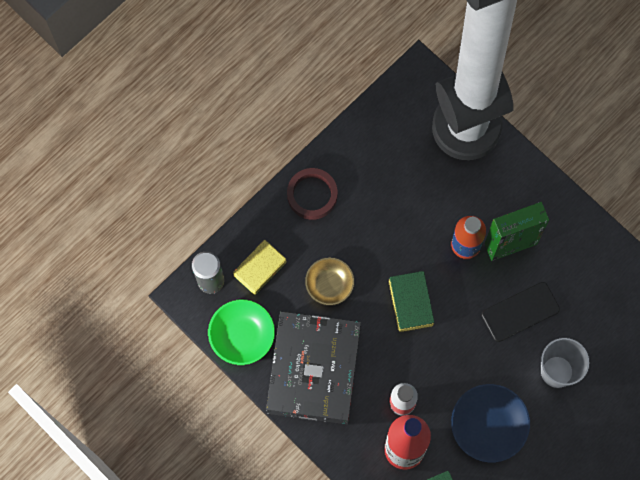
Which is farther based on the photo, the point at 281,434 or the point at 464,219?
the point at 281,434

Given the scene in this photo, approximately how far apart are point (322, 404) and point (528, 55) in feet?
5.05

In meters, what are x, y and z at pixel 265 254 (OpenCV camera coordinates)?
(-0.107, 0.028, 3.041)

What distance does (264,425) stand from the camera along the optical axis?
388.0cm

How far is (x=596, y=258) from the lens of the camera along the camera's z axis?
3.07 m

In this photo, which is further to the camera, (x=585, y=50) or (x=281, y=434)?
(x=585, y=50)

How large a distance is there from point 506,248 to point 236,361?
1.854ft

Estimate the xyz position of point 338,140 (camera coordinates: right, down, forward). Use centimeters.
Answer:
(3.7, -20.1, 313.4)

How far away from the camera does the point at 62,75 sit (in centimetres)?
412.7

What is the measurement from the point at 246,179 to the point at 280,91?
10.19 inches

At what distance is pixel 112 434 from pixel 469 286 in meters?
1.22

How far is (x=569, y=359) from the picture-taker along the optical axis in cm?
299.6

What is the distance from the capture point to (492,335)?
3.02 meters

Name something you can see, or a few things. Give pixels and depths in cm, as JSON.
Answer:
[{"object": "can", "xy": [208, 272], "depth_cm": 292.6}, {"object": "bottle", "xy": [468, 237], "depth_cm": 295.7}]

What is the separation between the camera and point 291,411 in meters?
2.94

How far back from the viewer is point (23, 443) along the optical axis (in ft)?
12.70

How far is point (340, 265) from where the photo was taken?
3.05 meters

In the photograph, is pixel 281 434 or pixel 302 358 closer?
pixel 302 358
